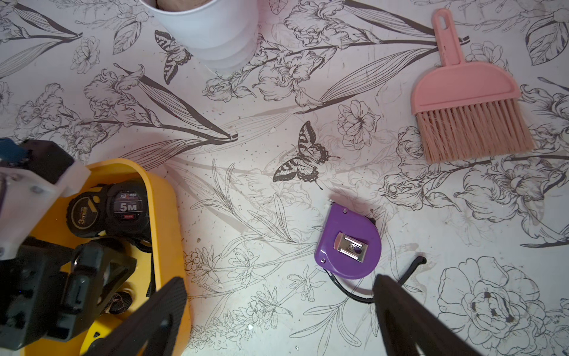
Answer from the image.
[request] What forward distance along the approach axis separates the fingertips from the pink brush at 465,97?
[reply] 20.2cm
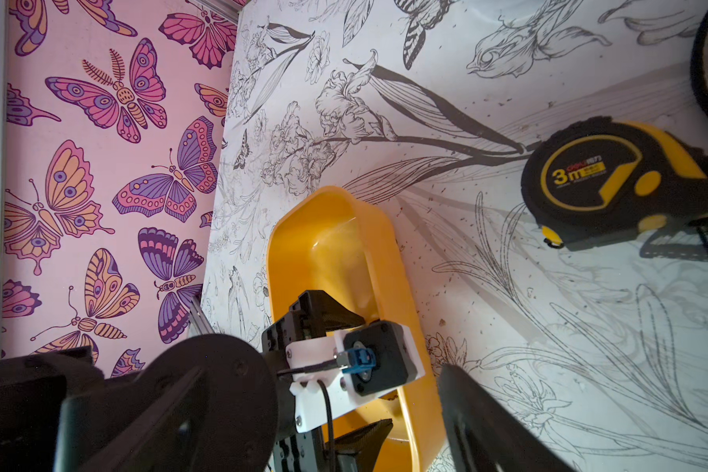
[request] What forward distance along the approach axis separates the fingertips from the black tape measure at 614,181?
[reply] 6.6cm
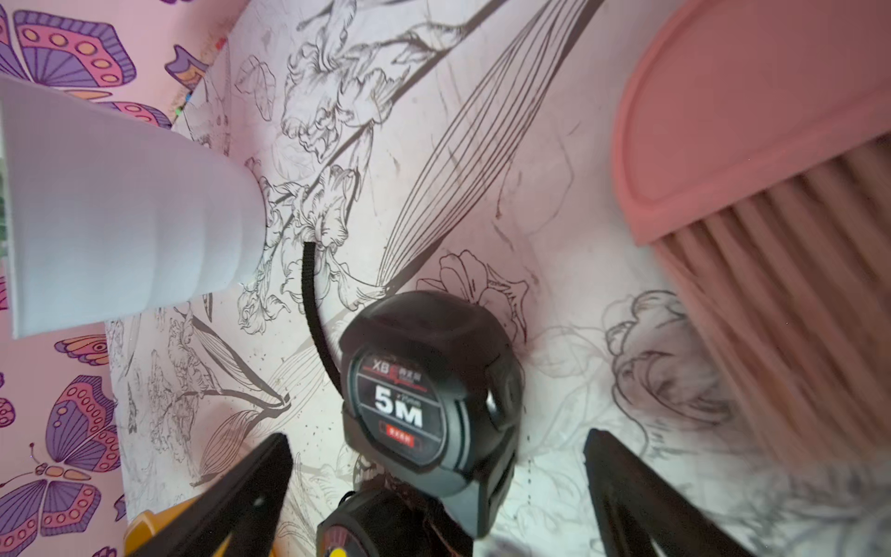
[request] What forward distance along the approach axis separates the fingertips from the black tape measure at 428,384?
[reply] 1.2cm
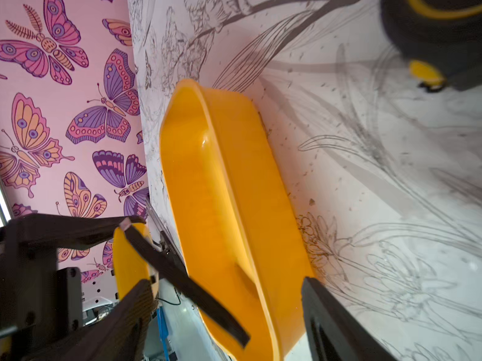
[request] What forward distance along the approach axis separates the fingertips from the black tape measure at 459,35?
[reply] 1.5cm
